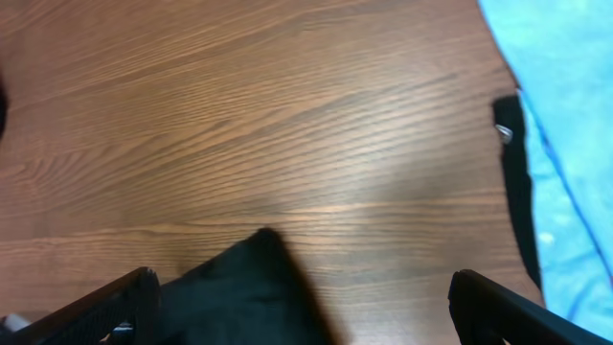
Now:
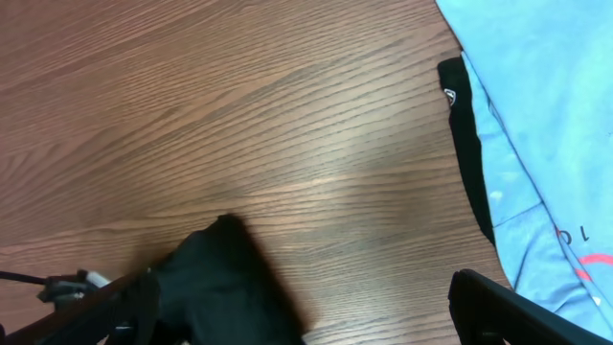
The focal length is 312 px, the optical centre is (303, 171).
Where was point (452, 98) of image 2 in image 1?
[507, 135]
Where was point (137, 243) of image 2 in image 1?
[174, 248]
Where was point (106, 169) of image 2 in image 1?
[153, 173]
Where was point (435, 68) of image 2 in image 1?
[488, 104]
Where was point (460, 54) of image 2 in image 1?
[515, 91]
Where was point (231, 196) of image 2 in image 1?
[270, 212]
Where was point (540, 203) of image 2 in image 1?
[595, 251]
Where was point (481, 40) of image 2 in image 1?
[540, 80]
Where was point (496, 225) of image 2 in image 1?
[544, 268]
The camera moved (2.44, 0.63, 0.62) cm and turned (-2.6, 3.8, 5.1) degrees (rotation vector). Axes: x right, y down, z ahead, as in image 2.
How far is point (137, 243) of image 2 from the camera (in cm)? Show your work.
Match in image 1: (174, 248)
Lens distortion: small
Corrected for the turn = (174, 248) rotated by (2.6, -3.8, -5.1) degrees = (158, 247)
Shift in x = 158 - 137 = 21 px
Pixels from centre = 158 - 303 = -145 px
Depth = (focal length × move right - pixels from centre × move ahead) / shift = (312 × 2.44 - (-145) × 0.62) / 21 = (761.28 - (-89.9)) / 21 = 851.18 / 21 = 40.5 cm
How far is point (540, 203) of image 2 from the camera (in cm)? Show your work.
Match in image 1: (595, 251)
Lens distortion: small
Corrected for the turn = (595, 251) rotated by (2.6, -3.8, -5.1) degrees = (561, 208)
Shift in x = 561 - 540 = 21 px
Pixels from centre = 561 - 303 = 258 px
Depth = (focal length × move right - pixels from centre × move ahead) / shift = (312 × 2.44 - 258 × 0.62) / 21 = (761.28 - 159.96) / 21 = 601.32 / 21 = 28.6 cm
